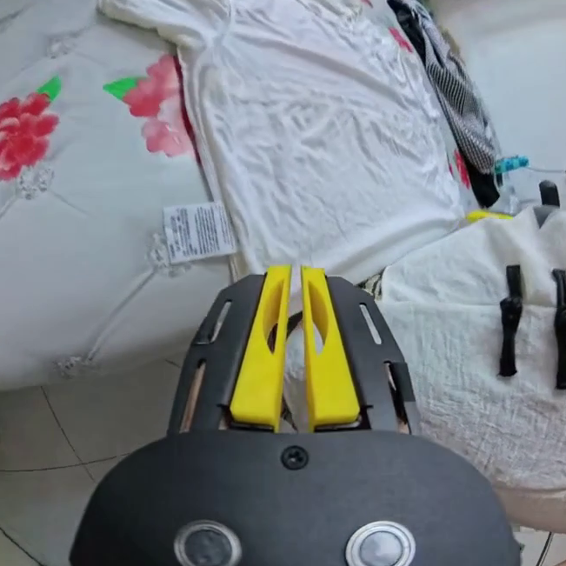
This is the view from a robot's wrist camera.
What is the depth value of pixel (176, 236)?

0.164 meters.

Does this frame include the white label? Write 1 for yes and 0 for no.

1

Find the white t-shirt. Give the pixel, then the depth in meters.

(315, 104), 0.240 meters

